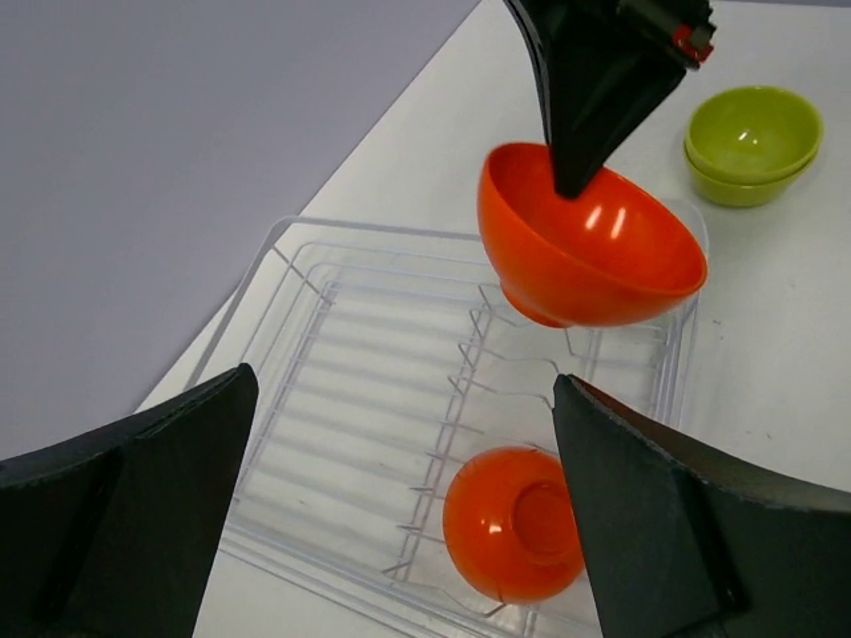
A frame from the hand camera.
Does the orange bowl at 604,258 need moving right or left to be centred horizontally in the frame?
Left
Taking the orange bowl at 604,258 as the fixed target, in which direction, right or left, must the dish rack at 386,344 travel within the frame?
Right
Does moving the gripper forward 0.1 meters result in the fingertips stopping short of the dish rack at 386,344? (yes/no)
Yes
